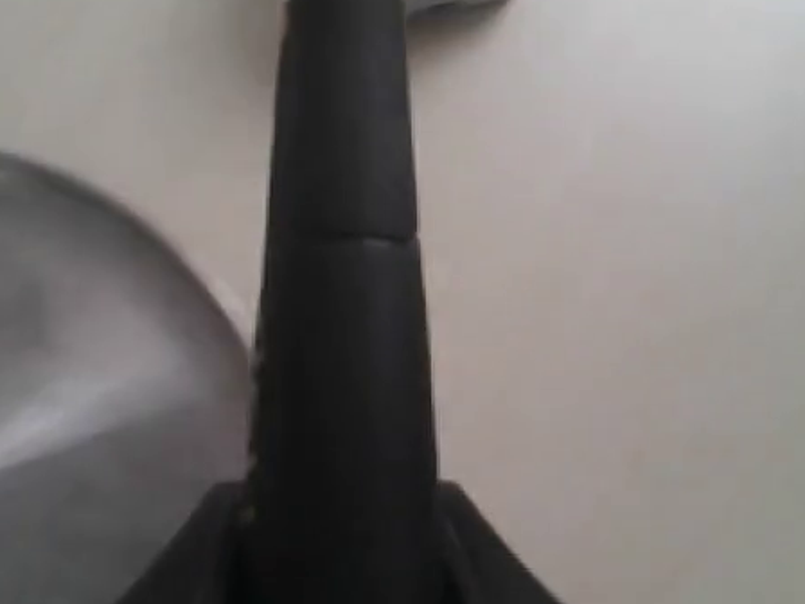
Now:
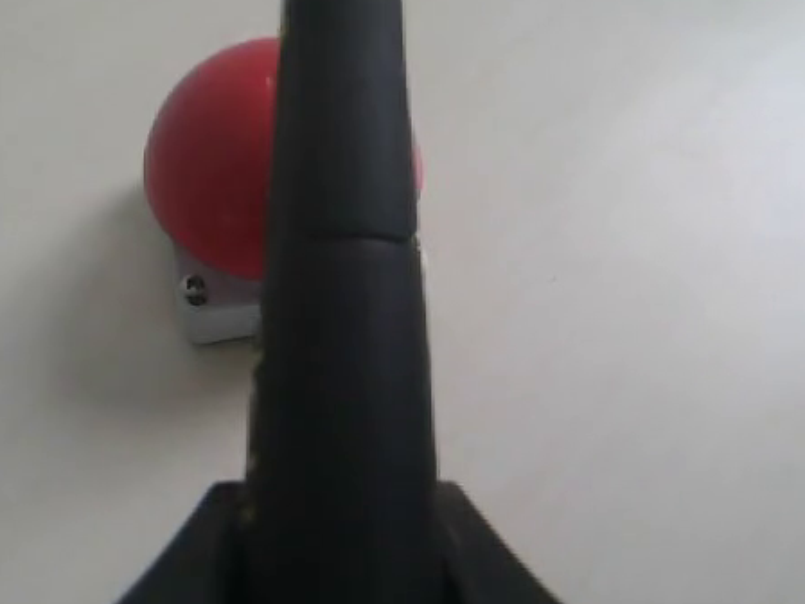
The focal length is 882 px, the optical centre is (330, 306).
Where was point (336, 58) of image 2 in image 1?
moved
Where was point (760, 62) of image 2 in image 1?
out of view
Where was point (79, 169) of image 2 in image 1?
out of view
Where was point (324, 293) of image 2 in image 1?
moved
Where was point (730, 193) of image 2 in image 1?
out of view
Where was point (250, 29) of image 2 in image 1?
out of view
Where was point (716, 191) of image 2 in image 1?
out of view
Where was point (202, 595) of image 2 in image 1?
on the gripper
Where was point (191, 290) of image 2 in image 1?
out of view
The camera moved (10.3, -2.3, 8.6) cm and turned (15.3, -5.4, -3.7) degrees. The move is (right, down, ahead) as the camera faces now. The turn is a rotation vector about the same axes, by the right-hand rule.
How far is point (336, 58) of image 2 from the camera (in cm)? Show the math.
In image 1: it moved, so can't triangulate
Estimated depth ≈ 12.0 cm
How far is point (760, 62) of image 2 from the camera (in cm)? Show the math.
In image 1: out of view, so can't triangulate
Estimated depth ≈ 38.8 cm
